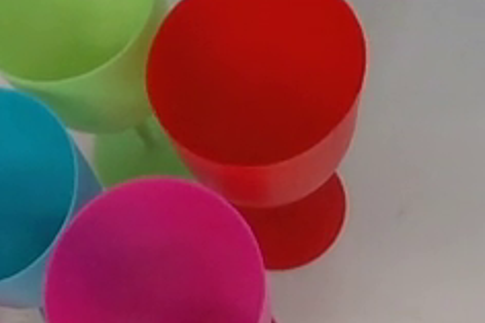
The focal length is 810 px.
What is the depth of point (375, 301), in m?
0.430
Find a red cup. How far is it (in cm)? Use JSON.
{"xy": [257, 58], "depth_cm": 32.9}
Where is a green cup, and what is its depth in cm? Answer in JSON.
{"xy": [70, 7], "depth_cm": 37.6}
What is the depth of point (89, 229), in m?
0.310
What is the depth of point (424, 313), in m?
0.422
